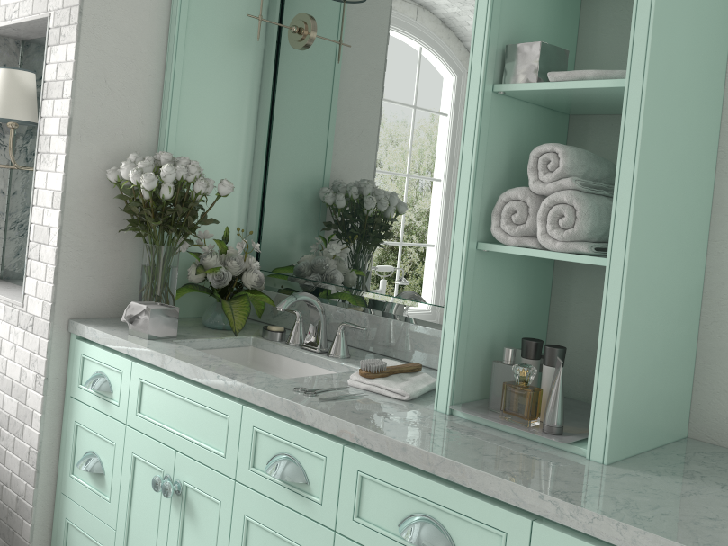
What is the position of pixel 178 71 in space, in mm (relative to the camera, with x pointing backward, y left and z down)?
(-3064, 716, -779)

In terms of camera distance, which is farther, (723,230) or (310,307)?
(310,307)

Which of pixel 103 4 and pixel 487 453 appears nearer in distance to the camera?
pixel 487 453

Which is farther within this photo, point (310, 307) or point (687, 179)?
point (310, 307)

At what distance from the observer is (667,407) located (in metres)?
1.98

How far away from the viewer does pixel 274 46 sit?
3287 mm

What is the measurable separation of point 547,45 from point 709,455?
3.55 ft

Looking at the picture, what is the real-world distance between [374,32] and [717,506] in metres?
2.00

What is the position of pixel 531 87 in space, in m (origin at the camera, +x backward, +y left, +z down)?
(-1.96, -0.42, -0.46)

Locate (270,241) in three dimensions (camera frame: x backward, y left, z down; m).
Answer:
(-3.30, 0.39, -0.13)

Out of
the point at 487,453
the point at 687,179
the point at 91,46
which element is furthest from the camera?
the point at 91,46

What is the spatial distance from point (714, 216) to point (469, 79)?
2.39 ft

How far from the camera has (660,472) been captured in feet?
5.77

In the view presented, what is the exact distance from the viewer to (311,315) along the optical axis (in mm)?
2812

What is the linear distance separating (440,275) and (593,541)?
1273 millimetres

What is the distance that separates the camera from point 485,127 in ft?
6.70

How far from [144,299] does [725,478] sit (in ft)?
6.49

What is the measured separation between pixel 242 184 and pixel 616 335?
199cm

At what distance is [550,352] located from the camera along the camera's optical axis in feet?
6.59

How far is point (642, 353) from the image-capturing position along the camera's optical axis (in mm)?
1843

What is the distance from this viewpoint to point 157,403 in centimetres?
255

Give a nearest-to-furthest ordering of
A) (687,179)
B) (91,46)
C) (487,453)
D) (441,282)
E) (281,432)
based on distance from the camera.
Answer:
(487,453) < (687,179) < (281,432) < (441,282) < (91,46)

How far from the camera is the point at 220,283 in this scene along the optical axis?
296cm
